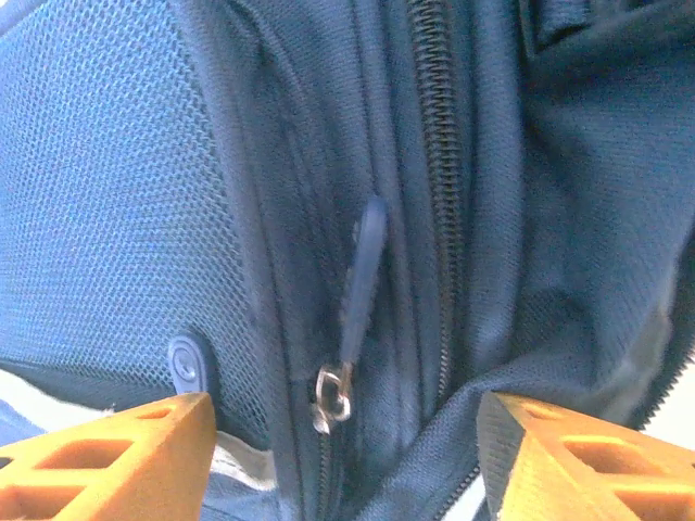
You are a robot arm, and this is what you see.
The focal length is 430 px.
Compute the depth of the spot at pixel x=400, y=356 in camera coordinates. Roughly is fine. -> approximately 9 centimetres
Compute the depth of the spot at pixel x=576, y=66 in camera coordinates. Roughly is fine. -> approximately 8 centimetres
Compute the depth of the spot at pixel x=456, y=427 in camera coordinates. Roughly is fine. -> approximately 9 centimetres
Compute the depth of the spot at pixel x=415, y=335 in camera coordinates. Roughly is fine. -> approximately 9 centimetres
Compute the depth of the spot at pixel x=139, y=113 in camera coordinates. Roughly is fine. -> approximately 8 centimetres
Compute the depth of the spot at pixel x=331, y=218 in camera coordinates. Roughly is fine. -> approximately 8 centimetres
